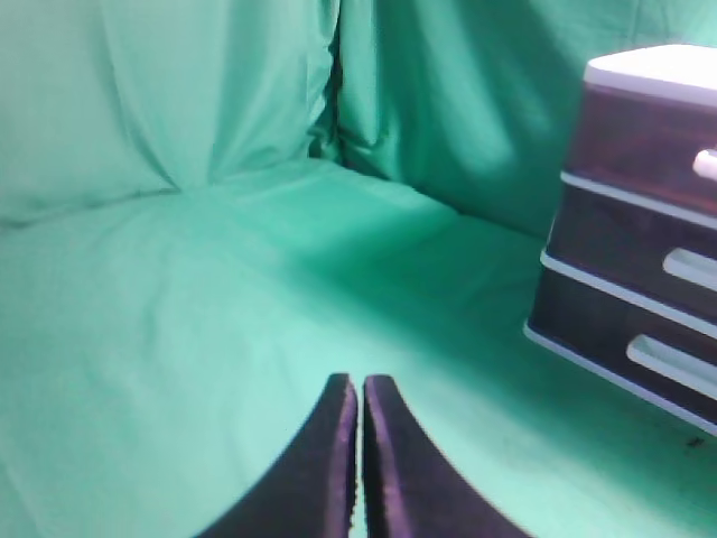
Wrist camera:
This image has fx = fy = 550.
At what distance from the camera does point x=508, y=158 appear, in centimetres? 81.9 cm
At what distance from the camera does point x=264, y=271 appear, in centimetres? 71.6 cm
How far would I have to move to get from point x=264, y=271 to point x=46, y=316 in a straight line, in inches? 9.9 in
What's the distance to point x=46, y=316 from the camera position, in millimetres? 626 mm
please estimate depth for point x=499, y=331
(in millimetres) 608 mm
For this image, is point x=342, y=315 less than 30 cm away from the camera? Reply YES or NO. NO
